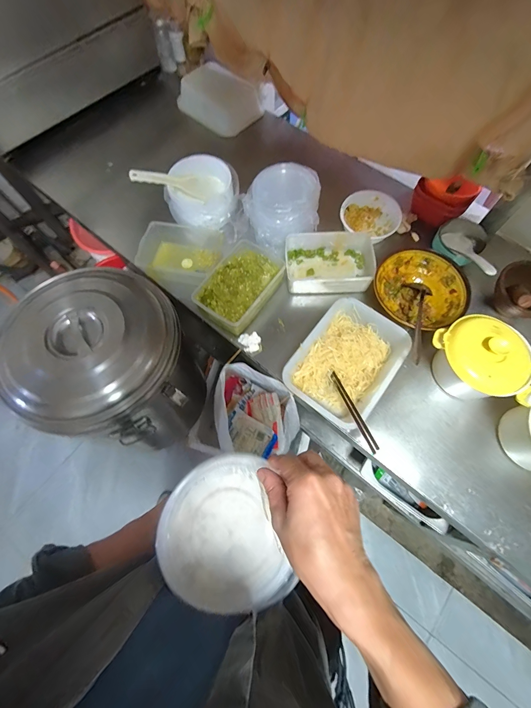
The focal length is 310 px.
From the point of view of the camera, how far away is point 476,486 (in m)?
0.682

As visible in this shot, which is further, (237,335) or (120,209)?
(120,209)

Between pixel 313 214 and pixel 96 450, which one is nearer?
pixel 313 214

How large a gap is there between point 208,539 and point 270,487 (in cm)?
12.0

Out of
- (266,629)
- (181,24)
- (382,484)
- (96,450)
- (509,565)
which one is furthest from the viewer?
(96,450)

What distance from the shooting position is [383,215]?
927 millimetres

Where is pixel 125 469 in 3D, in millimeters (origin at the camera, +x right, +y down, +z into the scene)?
(-642, 529, 1416)

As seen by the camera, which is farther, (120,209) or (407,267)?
(120,209)

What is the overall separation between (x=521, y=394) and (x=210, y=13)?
4.662ft

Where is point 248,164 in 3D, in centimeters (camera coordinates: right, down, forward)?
(-6.4, -71.6, 116.9)

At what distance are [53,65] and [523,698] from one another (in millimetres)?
2768

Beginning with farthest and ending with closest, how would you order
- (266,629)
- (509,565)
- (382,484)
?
(382,484) → (509,565) → (266,629)

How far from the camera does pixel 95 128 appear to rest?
1.155 meters

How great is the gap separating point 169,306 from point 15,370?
382 millimetres

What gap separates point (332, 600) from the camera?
24.2 cm

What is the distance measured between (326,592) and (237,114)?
1.354 metres

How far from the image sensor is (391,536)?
1.295m

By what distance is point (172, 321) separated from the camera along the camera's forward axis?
2.428 feet

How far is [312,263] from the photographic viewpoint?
882 millimetres

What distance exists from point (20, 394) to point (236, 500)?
623 mm

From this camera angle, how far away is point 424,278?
2.686ft

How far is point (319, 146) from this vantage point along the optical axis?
1073mm

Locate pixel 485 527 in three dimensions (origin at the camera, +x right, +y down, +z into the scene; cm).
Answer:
(46.0, 36.2, 64.5)
